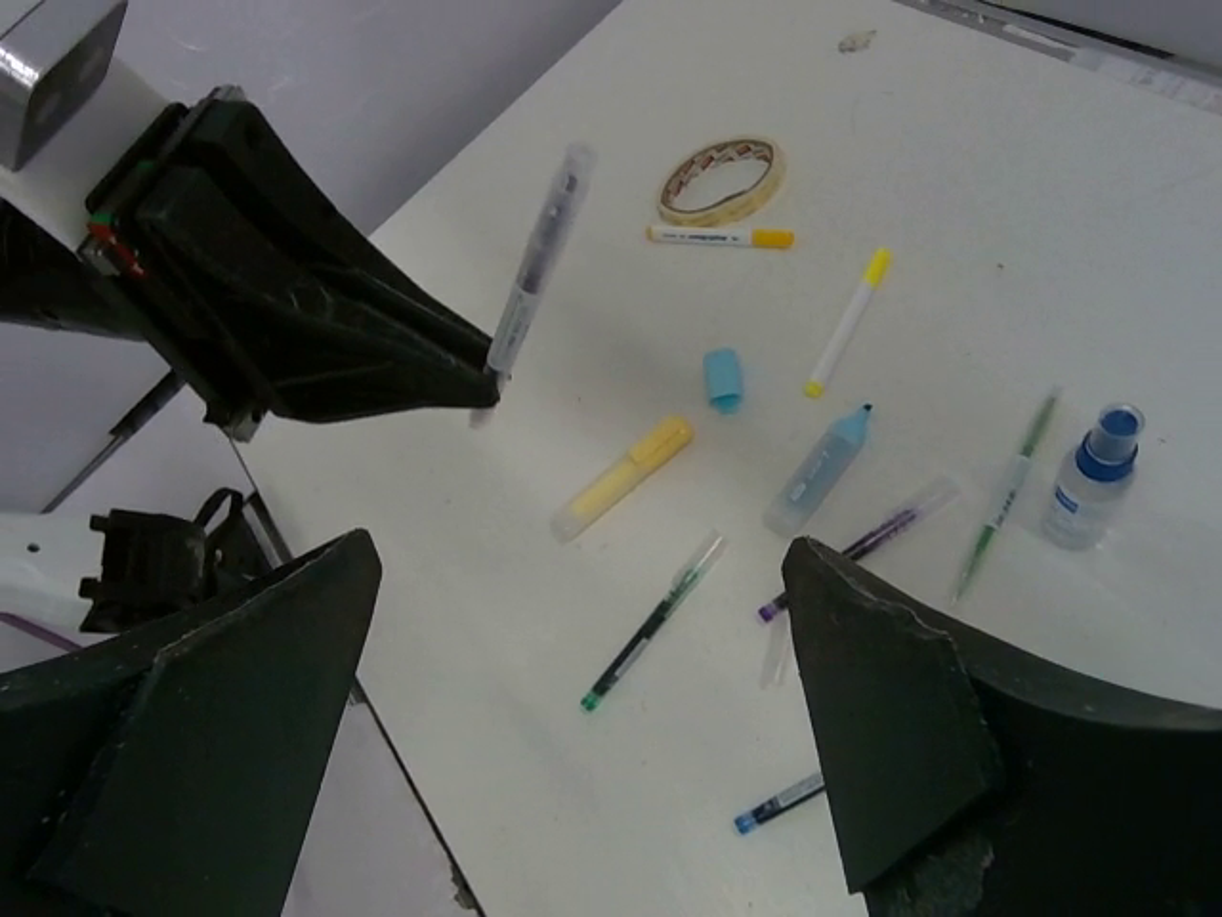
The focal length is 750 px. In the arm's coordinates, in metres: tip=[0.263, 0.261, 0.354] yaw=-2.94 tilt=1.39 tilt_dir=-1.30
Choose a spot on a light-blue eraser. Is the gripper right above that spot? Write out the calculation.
Light-blue eraser: pixel (722, 371)
Going straight down, the gripper lands at: (809, 756)
Gap right in the picture ≈ -0.029 m
Gap up in the picture ≈ 0.255 m
Picture right, in the arm's axes = (cos(yaw), sin(yaw)) = (cos(-2.94), sin(-2.94)) = (-0.980, -0.200)
Picture up, in the arm's axes = (-sin(yaw), cos(yaw)) = (0.200, -0.980)
Move = gap right × picture right + gap up × picture up = -0.029 × (-0.980, -0.200) + 0.255 × (0.200, -0.980) = (0.079, -0.244) m
New position = tip + move = (0.263, 0.261) + (0.079, -0.244) = (0.342, 0.017) m
Distance to move = √(0.079² + (-0.244)²) = 0.256 m
Lined up (within 0.02 m)? 0.256 ≥ 0.02, so no
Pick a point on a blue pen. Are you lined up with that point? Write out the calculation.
Blue pen: pixel (837, 447)
Going straight down, the gripper lands at: (809, 756)
Gap right in the picture ≈ 0.041 m
Gap up in the picture ≈ 0.184 m
Picture right, in the arm's axes = (cos(yaw), sin(yaw)) = (cos(-2.94), sin(-2.94)) = (-0.980, -0.200)
Picture up, in the arm's axes = (-sin(yaw), cos(yaw)) = (0.200, -0.980)
Move = gap right × picture right + gap up × picture up = 0.041 × (-0.980, -0.200) + 0.184 × (0.200, -0.980) = (-0.003, -0.189) m
New position = tip + move = (0.263, 0.261) + (-0.003, -0.189) = (0.260, 0.072) m
Distance to move = √((-0.003)² + (-0.189)²) = 0.189 m
Lined up (within 0.02 m)? 0.189 ≥ 0.02, so no
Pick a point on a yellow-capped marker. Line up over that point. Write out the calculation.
Yellow-capped marker: pixel (673, 434)
Going straight down, the gripper lands at: (809, 756)
Gap right in the picture ≈ -0.068 m
Gap up in the picture ≈ 0.214 m
Picture right, in the arm's axes = (cos(yaw), sin(yaw)) = (cos(-2.94), sin(-2.94)) = (-0.980, -0.200)
Picture up, in the arm's axes = (-sin(yaw), cos(yaw)) = (0.200, -0.980)
Move = gap right × picture right + gap up × picture up = -0.068 × (-0.980, -0.200) + 0.214 × (0.200, -0.980) = (0.109, -0.196) m
New position = tip + move = (0.263, 0.261) + (0.109, -0.196) = (0.372, 0.065) m
Distance to move = √(0.109² + (-0.196)²) = 0.224 m
Lined up before moving (within 0.02 m)? 0.224 ≥ 0.02, so no
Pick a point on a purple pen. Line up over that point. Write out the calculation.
Purple pen: pixel (930, 497)
Going straight down, the gripper lands at: (809, 756)
Gap right in the picture ≈ 0.090 m
Gap up in the picture ≈ 0.147 m
Picture right, in the arm's axes = (cos(yaw), sin(yaw)) = (cos(-2.94), sin(-2.94)) = (-0.980, -0.200)
Picture up, in the arm's axes = (-sin(yaw), cos(yaw)) = (0.200, -0.980)
Move = gap right × picture right + gap up × picture up = 0.090 × (-0.980, -0.200) + 0.147 × (0.200, -0.980) = (-0.059, -0.162) m
New position = tip + move = (0.263, 0.261) + (-0.059, -0.162) = (0.204, 0.099) m
Distance to move = √((-0.059)² + (-0.162)²) = 0.172 m
Lined up before moving (within 0.02 m)? 0.172 ≥ 0.02, so no
